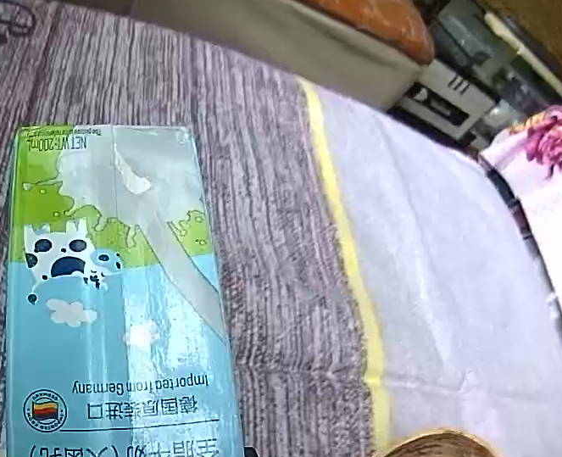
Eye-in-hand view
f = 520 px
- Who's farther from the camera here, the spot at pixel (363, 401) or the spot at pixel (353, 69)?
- the spot at pixel (353, 69)
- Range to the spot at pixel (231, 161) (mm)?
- 273 mm
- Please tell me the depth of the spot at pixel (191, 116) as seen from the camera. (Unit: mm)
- 280 mm
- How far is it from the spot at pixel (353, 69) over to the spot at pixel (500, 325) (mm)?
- 876 mm
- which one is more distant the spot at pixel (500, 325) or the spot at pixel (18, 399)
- the spot at pixel (500, 325)
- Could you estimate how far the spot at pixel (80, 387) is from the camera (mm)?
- 94 mm
